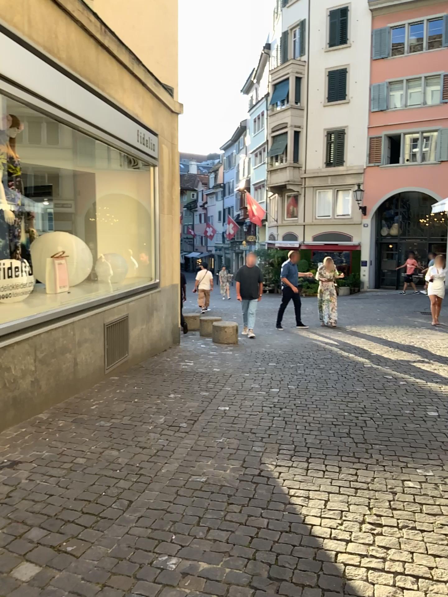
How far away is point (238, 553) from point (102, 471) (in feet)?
3.94

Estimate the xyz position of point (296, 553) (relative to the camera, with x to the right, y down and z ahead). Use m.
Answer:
(0.35, 1.23, 2.35)

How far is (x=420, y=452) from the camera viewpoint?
367 cm

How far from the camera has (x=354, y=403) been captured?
4859 millimetres

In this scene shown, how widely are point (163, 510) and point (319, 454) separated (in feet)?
4.44

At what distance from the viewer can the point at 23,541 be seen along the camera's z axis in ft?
7.68

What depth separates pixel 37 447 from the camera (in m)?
3.49

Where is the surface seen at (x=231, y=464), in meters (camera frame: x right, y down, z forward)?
(0.05, 1.18, 3.40)

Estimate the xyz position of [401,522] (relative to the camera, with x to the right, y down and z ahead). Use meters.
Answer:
(0.95, 1.23, 2.66)

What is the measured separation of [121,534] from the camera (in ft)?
8.11

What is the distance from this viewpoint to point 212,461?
3.44m

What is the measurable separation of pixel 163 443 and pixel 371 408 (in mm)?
2075

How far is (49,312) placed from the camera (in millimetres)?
4461

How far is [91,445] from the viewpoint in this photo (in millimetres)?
3615

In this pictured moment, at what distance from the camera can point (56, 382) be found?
181 inches

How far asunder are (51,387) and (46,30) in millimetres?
3148
